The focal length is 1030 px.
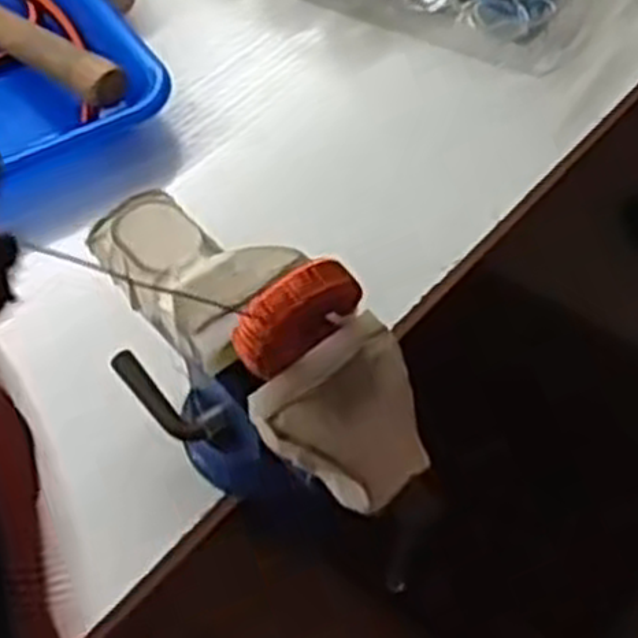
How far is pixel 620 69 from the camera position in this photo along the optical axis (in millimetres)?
558

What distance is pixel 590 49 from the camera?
573mm

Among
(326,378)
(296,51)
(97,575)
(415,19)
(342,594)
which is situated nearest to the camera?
(326,378)

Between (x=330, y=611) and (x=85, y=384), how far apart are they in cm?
55.1

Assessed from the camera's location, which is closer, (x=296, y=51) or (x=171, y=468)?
(x=171, y=468)

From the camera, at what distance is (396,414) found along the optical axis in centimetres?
34.8

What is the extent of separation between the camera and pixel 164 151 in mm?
554

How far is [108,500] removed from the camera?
1.314 ft

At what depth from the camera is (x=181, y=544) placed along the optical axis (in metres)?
0.412

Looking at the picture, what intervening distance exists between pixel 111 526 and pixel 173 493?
0.027 metres

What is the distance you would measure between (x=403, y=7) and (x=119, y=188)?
18.2 centimetres

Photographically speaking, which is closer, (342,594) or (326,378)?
(326,378)

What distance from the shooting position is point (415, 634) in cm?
90.4

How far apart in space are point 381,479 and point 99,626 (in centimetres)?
12.4

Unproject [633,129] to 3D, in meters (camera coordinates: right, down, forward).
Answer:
(0.418, -0.251, 1.338)

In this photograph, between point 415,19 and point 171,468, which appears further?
point 415,19

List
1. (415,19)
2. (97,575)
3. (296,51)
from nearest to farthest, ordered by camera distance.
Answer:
1. (97,575)
2. (415,19)
3. (296,51)

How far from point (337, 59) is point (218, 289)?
0.285 m

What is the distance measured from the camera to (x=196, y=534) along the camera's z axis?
415 millimetres

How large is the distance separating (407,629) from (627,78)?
539 mm

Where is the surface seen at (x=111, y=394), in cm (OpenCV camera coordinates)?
(-8.0, 2.9, 40.5)

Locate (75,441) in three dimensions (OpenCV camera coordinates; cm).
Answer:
(-9.1, 4.5, 39.8)

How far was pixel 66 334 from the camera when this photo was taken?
397 millimetres
